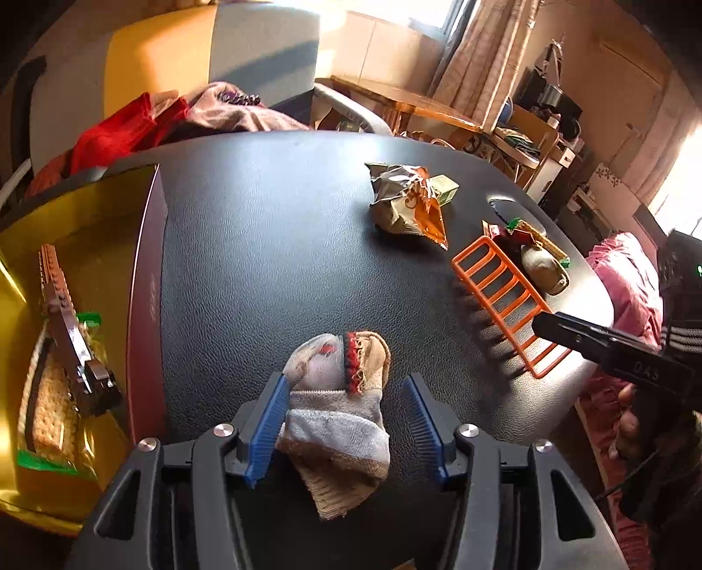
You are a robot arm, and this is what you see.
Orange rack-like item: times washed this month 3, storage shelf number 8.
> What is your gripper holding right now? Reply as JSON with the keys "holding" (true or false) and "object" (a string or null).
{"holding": false, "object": null}
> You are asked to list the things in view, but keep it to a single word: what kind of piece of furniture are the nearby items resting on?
Table
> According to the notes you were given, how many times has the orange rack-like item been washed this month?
The orange rack-like item has been washed 3 times this month.
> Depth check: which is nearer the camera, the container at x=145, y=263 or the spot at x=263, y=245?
the container
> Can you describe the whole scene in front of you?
You are looking at a dark table in a sunlit room, with a folded grey and tan sock-like fabric item between your open jaws. Also on the table are a shiny gold-lined box with a packaged snack in it, a crumpled packet and an orange rack-like item. Behind it are a chair with clothes on it, curtains, and a wooden table near a window.
